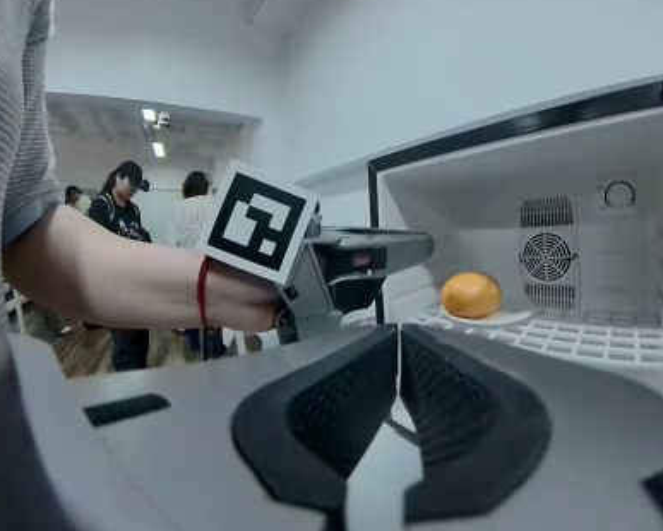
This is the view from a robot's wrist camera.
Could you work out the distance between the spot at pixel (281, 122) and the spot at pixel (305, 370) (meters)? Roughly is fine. Somewhere around 2.8 m.
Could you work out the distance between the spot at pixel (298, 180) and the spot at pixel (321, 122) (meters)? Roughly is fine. Somewhere around 0.6 m.
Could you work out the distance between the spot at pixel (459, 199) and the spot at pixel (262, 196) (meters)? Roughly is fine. Somewhere around 0.4 m.
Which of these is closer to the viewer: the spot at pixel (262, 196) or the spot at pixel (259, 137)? Closer: the spot at pixel (262, 196)
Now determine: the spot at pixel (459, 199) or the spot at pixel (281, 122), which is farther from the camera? The spot at pixel (281, 122) is the farther one.
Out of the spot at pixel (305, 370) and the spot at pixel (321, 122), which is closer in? Pretty sure it's the spot at pixel (305, 370).
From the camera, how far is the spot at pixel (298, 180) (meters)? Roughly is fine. I'd estimate 2.2 m.
